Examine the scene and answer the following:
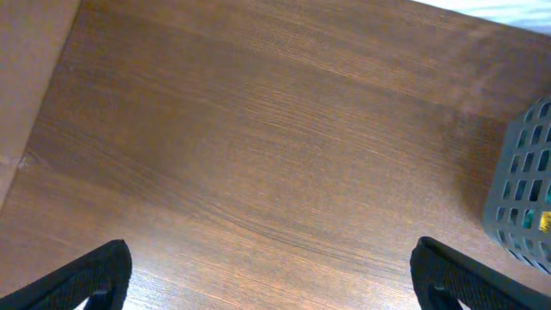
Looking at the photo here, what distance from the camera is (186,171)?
42.8 centimetres

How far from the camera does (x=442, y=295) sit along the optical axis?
7.8 centimetres

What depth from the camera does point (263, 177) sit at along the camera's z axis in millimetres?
421

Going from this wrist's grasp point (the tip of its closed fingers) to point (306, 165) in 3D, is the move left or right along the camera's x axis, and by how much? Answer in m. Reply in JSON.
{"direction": "right", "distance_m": 0.045}

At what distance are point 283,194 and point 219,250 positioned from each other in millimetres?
126

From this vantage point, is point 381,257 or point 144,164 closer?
point 381,257

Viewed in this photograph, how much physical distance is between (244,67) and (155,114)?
16.0 centimetres

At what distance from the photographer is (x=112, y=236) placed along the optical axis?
0.425 metres

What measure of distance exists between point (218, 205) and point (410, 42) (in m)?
0.386

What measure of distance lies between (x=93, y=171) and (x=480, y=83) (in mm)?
612

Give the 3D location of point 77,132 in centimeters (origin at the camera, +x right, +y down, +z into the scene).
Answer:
(-32.0, -3.8, 44.3)

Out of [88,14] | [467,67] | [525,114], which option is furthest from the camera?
[88,14]

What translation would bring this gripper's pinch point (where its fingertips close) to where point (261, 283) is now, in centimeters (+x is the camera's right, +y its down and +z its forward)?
(-2.2, 15.3, 31.2)

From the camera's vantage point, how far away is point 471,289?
6.7 cm

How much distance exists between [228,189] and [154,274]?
168 millimetres

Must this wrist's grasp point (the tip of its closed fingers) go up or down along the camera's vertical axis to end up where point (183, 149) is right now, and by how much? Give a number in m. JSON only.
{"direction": "up", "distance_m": 0.044}

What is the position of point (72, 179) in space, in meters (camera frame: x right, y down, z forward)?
(-0.321, 0.037, 0.436)

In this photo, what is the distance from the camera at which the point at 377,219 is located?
407 mm

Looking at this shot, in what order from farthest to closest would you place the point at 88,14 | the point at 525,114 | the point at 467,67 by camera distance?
the point at 88,14
the point at 467,67
the point at 525,114

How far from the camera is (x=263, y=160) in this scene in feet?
1.391

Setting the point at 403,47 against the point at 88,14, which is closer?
the point at 403,47

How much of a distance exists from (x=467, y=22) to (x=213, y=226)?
49.9 cm

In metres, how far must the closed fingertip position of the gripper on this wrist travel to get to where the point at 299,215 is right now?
0.325

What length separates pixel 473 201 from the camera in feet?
1.321

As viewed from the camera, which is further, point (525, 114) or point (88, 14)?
point (88, 14)

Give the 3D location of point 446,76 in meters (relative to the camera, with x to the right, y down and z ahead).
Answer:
(0.258, -0.121, 0.421)

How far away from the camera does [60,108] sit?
1.470ft
